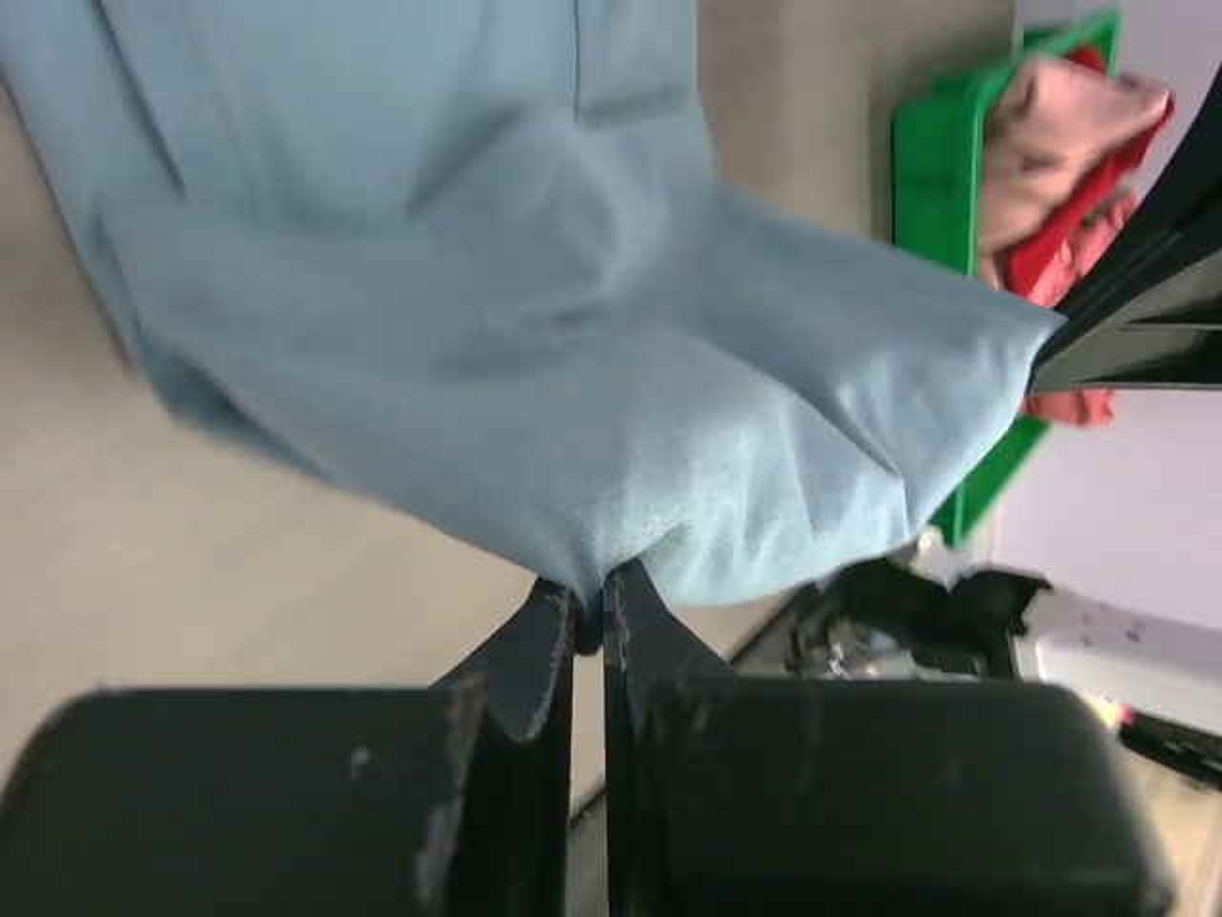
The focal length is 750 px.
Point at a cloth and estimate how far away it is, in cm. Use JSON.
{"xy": [455, 276], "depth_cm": 26.9}
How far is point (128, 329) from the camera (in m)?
0.22
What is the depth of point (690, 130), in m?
0.35
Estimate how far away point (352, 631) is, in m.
0.31
